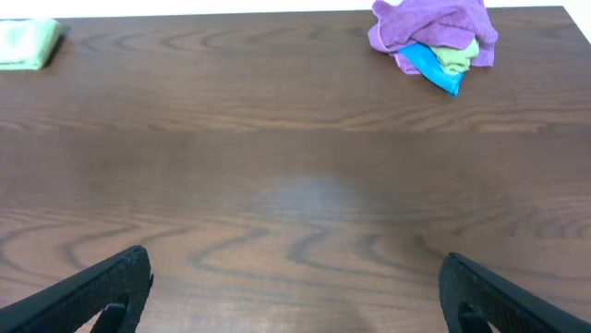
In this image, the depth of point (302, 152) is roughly 49.4 centimeters.
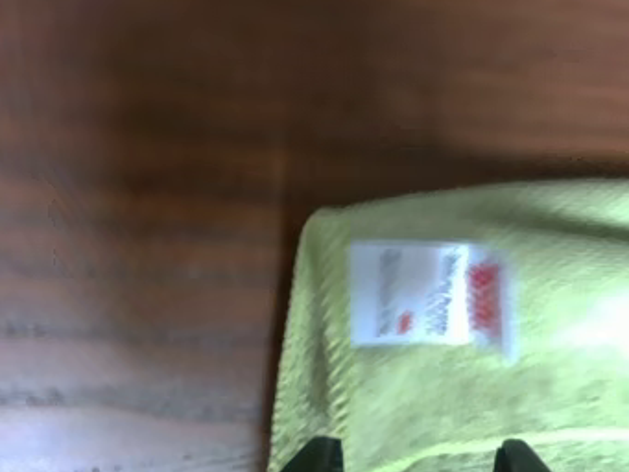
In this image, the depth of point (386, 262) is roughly 14.3 centimeters.
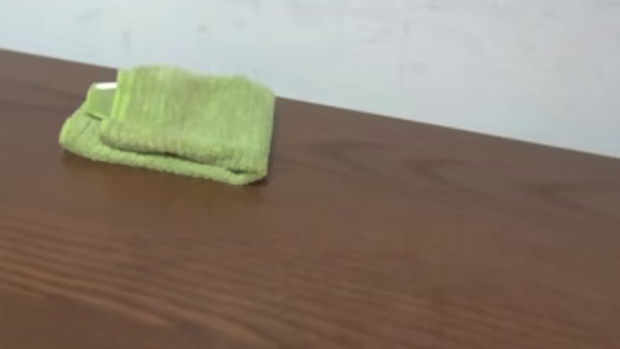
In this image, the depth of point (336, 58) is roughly 65.1 centimeters.
